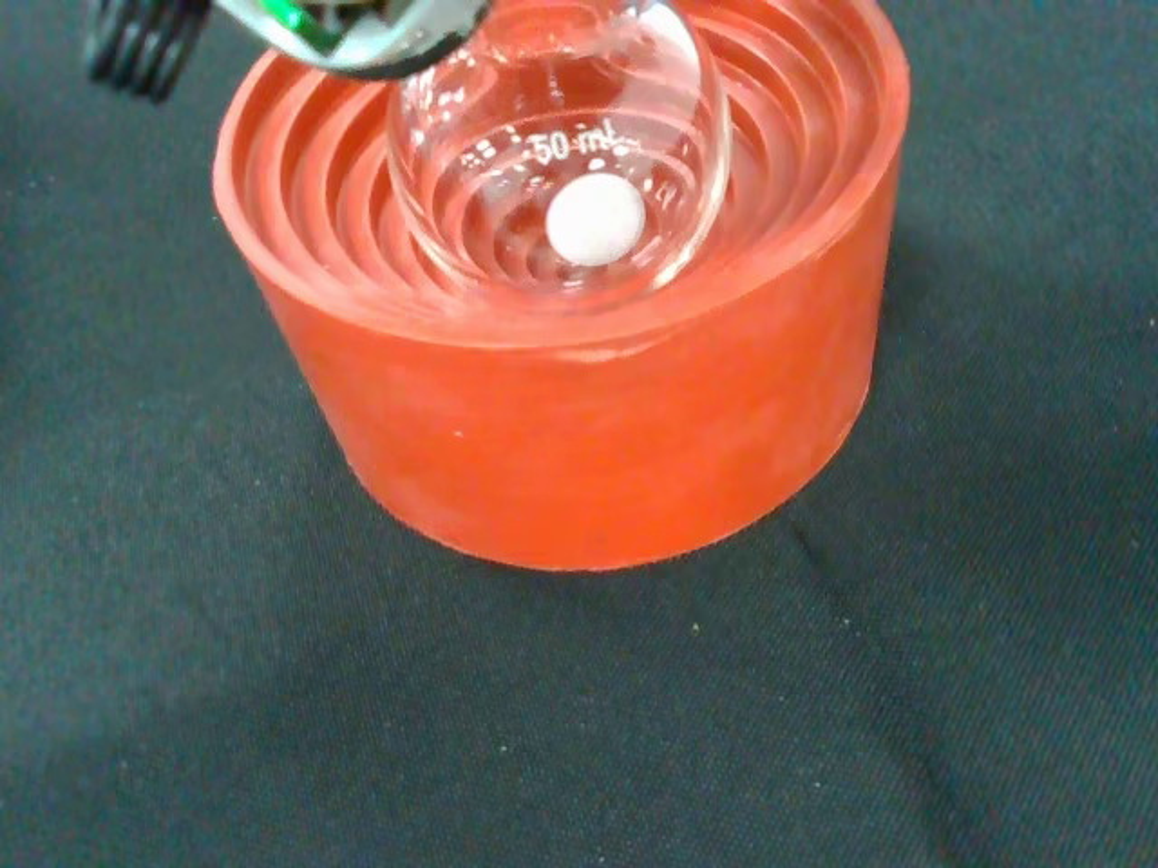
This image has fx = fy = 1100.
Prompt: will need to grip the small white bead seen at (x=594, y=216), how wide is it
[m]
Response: I'd put it at 0.013 m.

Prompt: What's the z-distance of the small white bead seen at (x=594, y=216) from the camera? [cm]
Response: 14.1 cm from the camera.

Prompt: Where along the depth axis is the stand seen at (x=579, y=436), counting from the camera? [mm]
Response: Maybe 139 mm.

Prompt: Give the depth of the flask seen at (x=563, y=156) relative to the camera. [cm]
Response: The camera is 14.3 cm from the flask seen at (x=563, y=156).

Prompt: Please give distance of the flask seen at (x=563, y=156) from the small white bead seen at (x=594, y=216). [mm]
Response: Looks like 9 mm.

